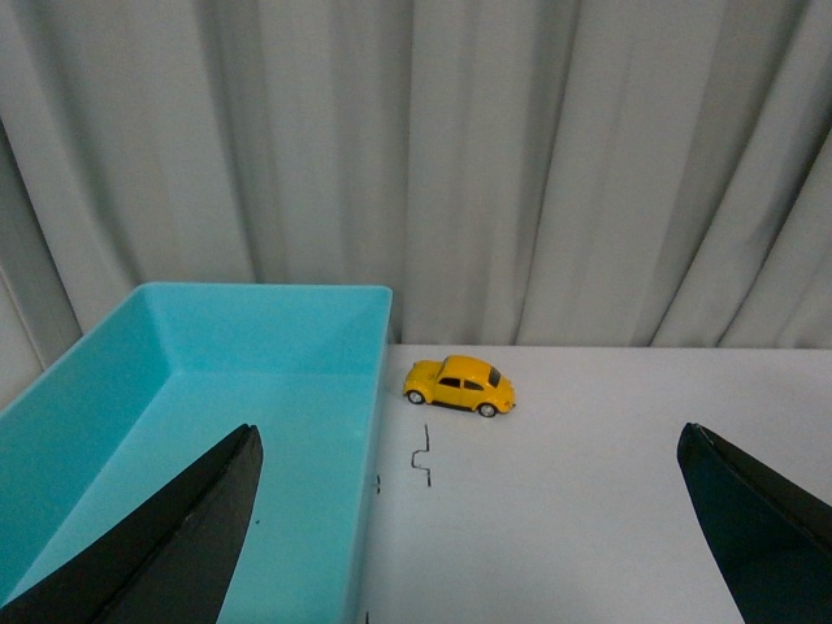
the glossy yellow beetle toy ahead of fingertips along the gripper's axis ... 11.9 inches
